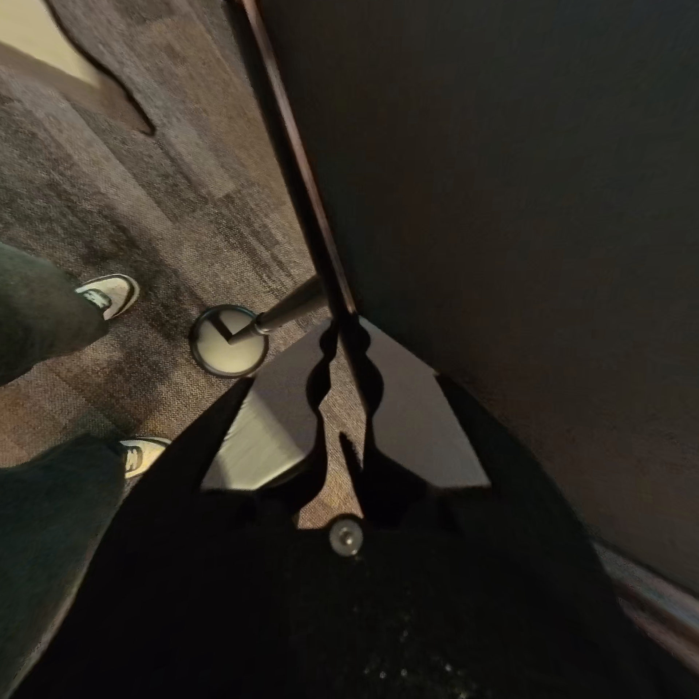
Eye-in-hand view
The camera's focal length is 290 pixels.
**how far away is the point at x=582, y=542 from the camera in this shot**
0.054 m

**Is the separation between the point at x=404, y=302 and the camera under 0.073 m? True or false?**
false

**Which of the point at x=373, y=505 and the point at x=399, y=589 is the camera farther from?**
the point at x=373, y=505

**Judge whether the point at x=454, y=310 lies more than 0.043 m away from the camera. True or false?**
true

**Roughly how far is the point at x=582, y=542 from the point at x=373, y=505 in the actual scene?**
0.067 m

